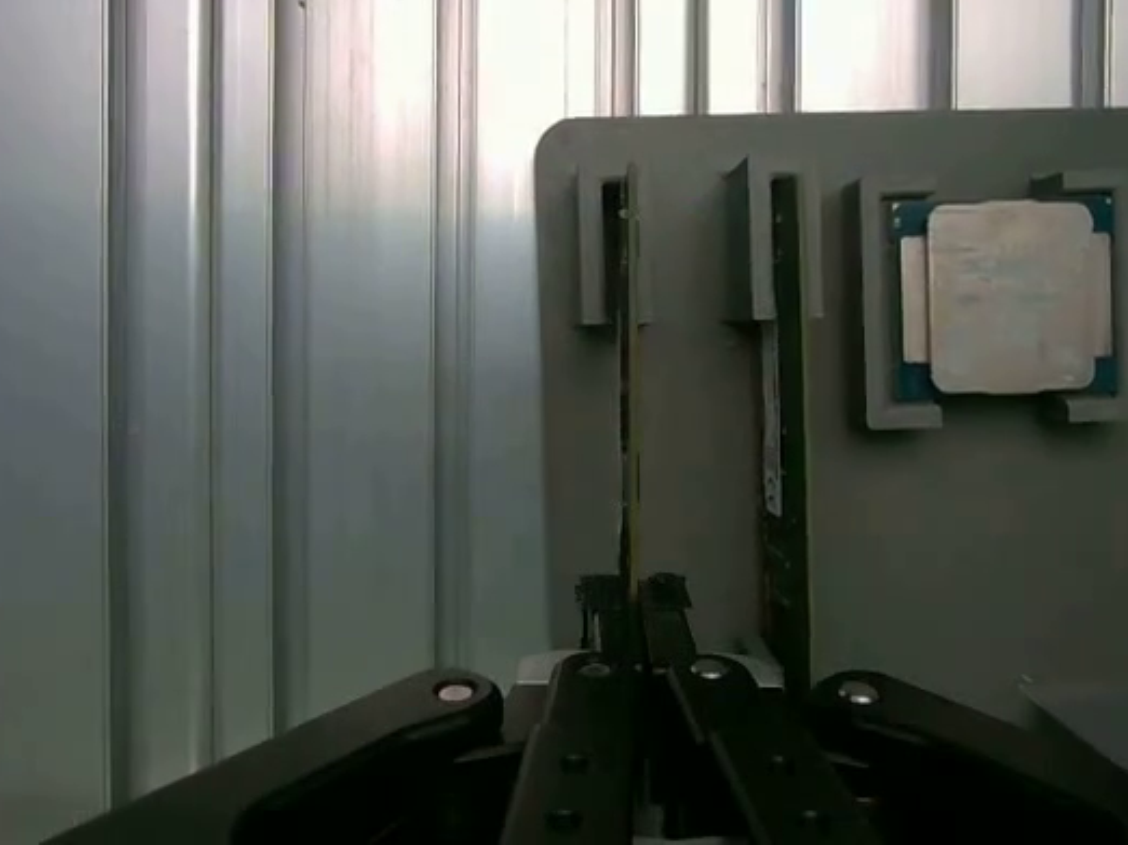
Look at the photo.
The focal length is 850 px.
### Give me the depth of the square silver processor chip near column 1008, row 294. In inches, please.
~7.5 inches

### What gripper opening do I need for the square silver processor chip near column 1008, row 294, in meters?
~0.038 meters

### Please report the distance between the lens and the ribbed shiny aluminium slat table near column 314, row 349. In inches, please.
~8.1 inches

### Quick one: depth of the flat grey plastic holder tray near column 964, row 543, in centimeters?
~20.4 centimeters

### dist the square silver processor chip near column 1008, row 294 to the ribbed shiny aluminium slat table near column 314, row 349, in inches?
~6.4 inches

